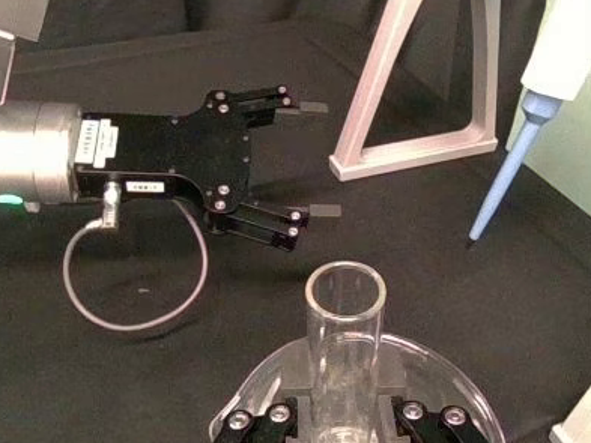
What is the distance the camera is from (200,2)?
2.406 feet

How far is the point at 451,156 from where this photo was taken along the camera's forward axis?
1.801 feet

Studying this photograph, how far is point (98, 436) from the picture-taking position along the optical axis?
1.074ft

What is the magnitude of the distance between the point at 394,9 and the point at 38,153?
0.272 metres

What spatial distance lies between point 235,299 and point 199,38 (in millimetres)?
438

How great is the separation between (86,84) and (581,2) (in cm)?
51.6

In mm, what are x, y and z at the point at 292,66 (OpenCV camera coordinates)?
(-4, -181, 682)

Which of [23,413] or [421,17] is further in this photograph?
[421,17]

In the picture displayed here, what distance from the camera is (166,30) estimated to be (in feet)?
2.395

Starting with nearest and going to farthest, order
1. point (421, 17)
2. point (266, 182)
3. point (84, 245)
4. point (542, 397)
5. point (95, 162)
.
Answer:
point (95, 162) < point (542, 397) < point (84, 245) < point (266, 182) < point (421, 17)

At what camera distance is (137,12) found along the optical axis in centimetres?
69.9

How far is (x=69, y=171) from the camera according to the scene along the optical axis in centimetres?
31.7

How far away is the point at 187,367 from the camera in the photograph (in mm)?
364

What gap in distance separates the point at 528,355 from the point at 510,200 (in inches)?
6.33

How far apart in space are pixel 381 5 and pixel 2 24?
0.648 m

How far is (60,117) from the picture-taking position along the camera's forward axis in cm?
31.8

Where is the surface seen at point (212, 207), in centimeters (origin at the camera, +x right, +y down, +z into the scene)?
(-4.5, -0.8, 32.3)

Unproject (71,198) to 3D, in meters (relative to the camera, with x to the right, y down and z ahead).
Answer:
(-0.125, -0.013, 0.329)

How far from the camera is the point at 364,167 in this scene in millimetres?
515

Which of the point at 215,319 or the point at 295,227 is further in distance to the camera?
the point at 215,319

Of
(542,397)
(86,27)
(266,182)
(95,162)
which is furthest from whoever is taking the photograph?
(86,27)

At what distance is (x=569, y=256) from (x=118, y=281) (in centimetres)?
33.7

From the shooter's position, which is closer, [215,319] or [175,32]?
[215,319]
